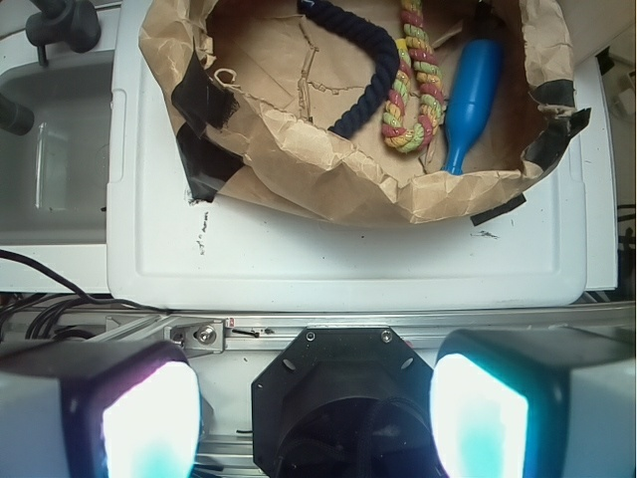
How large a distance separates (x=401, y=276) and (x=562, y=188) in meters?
0.16

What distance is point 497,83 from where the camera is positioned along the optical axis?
9.86 inches

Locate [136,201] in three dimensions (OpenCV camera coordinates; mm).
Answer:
(-140, -36, 273)

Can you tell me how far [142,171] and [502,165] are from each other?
0.985 ft

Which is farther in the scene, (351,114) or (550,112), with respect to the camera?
(351,114)

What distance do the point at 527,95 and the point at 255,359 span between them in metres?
0.31

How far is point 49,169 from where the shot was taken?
288 mm

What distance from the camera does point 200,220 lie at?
27.3 cm

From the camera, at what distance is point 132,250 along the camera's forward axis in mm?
272

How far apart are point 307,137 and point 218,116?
0.05 meters

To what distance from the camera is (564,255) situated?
0.27 metres

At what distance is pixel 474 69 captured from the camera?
0.808ft

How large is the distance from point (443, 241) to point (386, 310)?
74mm

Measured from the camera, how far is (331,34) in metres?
0.28

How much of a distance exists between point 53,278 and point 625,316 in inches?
20.15

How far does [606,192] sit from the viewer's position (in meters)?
0.27

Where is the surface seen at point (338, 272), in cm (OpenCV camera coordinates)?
(3.0, 2.3, 27.0)

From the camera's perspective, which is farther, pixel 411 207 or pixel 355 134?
pixel 355 134

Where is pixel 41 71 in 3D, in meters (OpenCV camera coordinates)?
(-0.254, -0.168, 0.291)

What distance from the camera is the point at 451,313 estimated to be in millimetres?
267

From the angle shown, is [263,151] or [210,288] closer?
[263,151]
